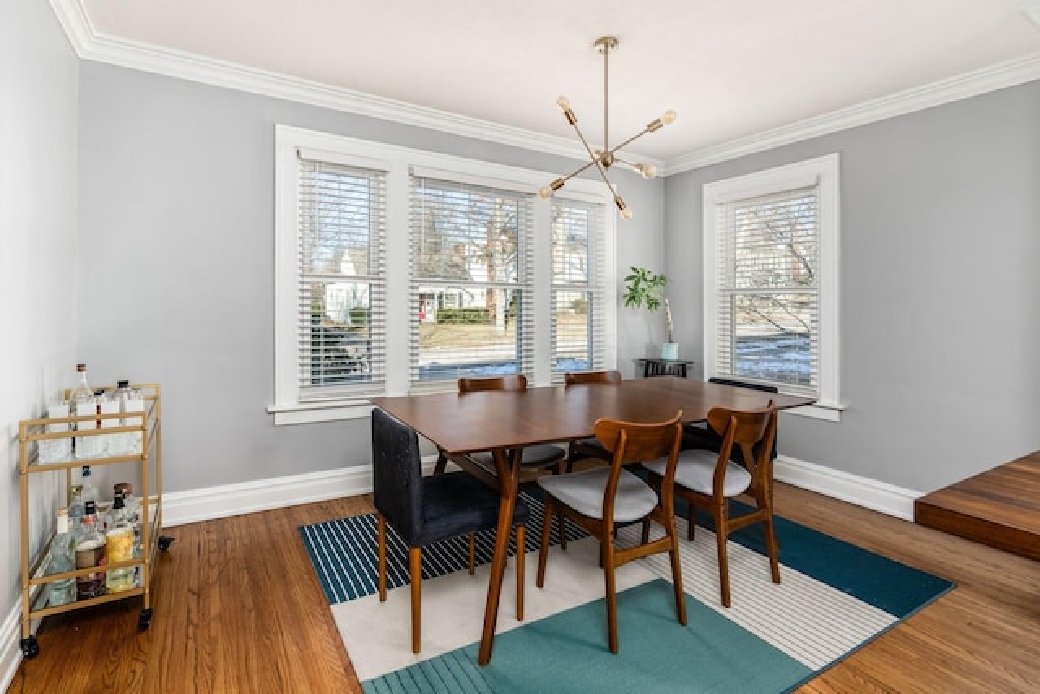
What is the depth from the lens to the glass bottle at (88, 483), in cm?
226.2
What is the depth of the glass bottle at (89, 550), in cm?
206.6
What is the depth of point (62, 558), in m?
2.045
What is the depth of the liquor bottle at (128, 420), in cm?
213.3
